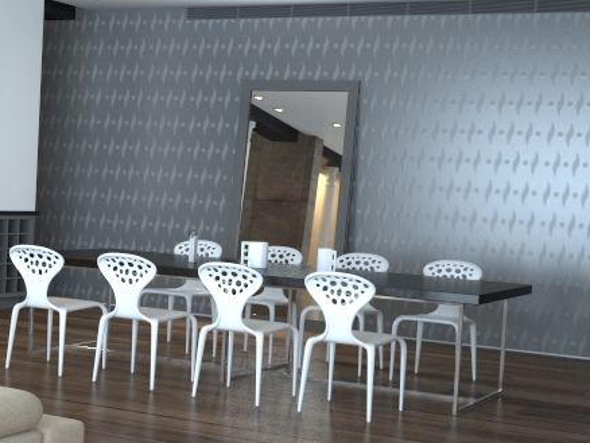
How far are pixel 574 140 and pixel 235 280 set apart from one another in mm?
4160

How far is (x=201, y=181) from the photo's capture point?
11.6 meters

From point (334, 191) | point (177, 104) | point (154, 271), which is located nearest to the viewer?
point (154, 271)

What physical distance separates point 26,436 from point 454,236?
25.0ft

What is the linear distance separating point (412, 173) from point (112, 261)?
13.1 feet

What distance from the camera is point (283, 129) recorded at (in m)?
11.2

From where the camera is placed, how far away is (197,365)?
7.16 meters

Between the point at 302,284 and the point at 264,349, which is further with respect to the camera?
the point at 264,349

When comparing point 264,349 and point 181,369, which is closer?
point 181,369

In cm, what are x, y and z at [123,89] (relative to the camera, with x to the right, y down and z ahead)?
(-173, -133, 1199)

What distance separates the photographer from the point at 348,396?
751 centimetres

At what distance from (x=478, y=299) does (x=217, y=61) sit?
5.32 meters

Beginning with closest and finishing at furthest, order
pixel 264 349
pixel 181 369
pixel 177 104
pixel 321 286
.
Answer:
pixel 321 286 → pixel 181 369 → pixel 264 349 → pixel 177 104

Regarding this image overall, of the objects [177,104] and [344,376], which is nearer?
[344,376]

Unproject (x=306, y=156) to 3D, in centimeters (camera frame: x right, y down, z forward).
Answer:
(10, -59, 1103)

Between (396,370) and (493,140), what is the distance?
103 inches

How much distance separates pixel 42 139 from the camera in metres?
12.4

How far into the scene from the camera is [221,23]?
11.5 meters

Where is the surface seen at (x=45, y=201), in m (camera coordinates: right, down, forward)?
(-2.62, -0.21, 12.42)

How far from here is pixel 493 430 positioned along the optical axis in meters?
6.69

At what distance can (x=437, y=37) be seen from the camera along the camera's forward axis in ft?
34.7

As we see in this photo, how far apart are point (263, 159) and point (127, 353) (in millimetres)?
3123

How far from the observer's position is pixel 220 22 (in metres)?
11.5
